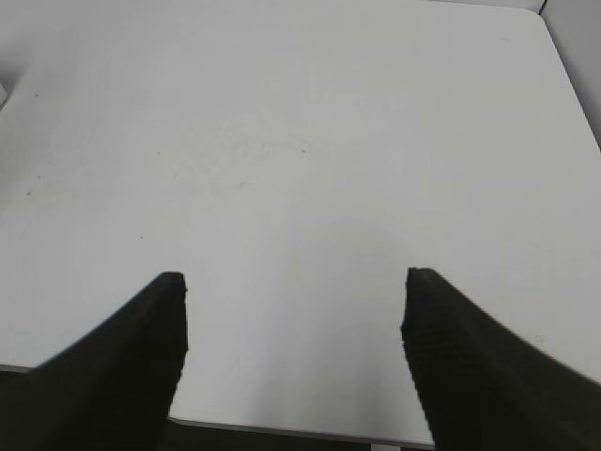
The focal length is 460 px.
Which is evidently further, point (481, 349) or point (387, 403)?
point (387, 403)

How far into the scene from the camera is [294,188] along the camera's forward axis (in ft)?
1.419

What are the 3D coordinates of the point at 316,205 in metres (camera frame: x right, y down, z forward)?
(0.013, -0.002, 0.421)

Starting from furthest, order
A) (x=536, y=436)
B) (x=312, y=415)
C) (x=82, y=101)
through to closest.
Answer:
1. (x=82, y=101)
2. (x=312, y=415)
3. (x=536, y=436)

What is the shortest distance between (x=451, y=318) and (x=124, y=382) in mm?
62

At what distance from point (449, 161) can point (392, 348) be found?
0.206 metres

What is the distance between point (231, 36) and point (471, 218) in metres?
0.366

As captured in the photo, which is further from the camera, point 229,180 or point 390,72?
point 390,72

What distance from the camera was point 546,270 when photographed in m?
0.386

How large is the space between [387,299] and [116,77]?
385 millimetres

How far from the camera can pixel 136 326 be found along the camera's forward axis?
9.0cm

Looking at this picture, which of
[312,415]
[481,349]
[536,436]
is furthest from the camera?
[312,415]

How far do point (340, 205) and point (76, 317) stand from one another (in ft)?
0.763

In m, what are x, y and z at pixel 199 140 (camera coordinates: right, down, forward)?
(-0.105, -0.068, 0.466)

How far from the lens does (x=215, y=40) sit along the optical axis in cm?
57.0

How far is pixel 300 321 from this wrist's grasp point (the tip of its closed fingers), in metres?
0.238

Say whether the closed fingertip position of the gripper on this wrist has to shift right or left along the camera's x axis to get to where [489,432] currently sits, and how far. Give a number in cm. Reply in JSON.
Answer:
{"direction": "right", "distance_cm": 3.1}

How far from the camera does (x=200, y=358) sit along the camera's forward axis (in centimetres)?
33.2

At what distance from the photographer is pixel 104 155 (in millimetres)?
450

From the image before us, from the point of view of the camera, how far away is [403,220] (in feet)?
1.355

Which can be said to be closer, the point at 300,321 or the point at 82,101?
the point at 300,321

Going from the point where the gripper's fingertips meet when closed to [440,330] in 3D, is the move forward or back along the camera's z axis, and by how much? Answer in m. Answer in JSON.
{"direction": "back", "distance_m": 0.025}

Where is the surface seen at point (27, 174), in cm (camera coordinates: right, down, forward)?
(-25.6, -3.1, 43.3)

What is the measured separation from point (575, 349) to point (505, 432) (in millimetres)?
332

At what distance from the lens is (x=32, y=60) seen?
536 millimetres

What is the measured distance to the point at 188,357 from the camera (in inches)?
13.08

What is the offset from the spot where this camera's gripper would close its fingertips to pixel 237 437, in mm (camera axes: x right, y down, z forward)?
(-42, 127, 187)
